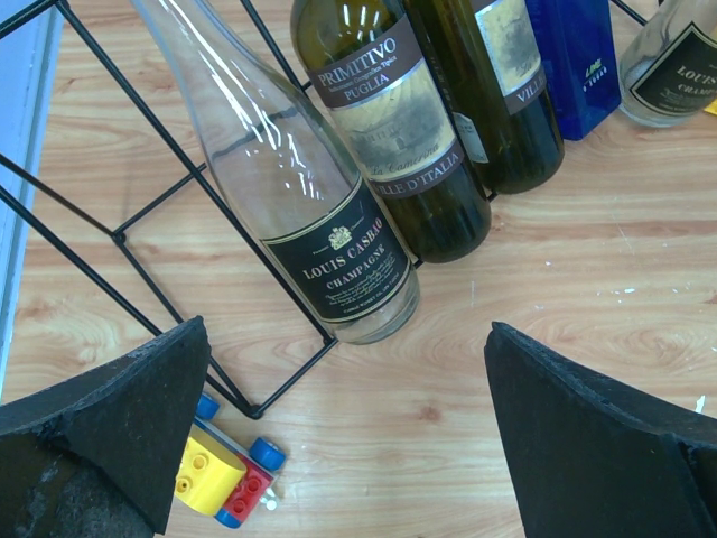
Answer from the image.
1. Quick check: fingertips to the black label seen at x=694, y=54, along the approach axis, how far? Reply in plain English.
25.7 centimeters ahead.
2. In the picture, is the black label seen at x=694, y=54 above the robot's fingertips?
Yes.
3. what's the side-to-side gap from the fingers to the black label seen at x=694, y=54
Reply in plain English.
About 24.6 centimeters right, I think.
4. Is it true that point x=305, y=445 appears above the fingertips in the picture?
No.
